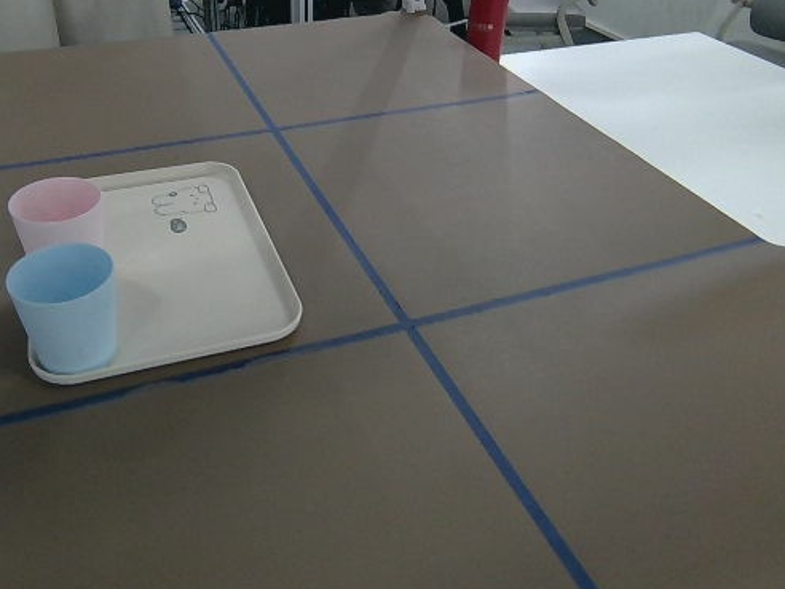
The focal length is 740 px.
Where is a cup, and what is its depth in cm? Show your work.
Position in the image: (51, 278)
Endpoints: (53, 245), (78, 371)
Apparent span = sqrt((78 - 53)^2 + (371 - 245)^2) = 128 px
True span ≈ 9.8 cm
Depth = focal length * true span / apparent span = 740 * 9.8 / 128 = 56.7 cm
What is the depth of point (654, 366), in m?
0.592
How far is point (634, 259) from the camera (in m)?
0.718
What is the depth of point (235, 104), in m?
1.012
